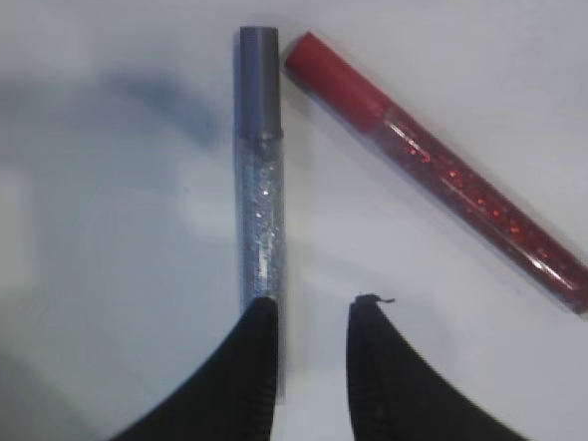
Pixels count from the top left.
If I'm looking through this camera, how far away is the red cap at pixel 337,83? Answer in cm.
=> 14.6
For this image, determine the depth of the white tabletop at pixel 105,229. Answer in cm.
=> 17.6
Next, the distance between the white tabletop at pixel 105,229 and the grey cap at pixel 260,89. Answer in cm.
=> 7.6
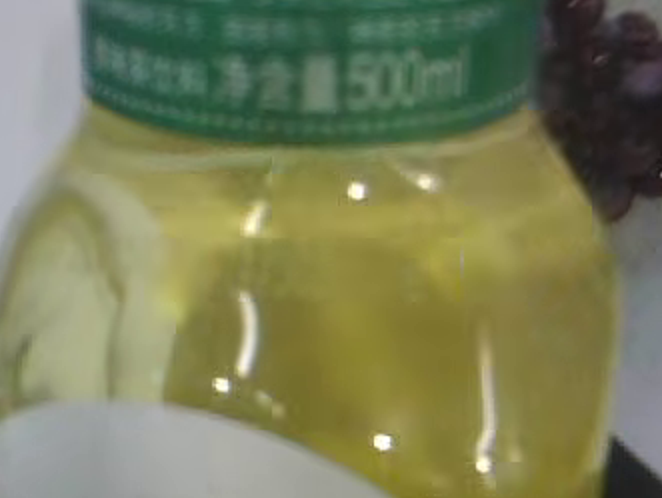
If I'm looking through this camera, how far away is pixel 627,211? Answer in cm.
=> 36.1
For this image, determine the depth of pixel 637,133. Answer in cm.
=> 34.5
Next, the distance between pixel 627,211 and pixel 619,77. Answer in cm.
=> 4.9
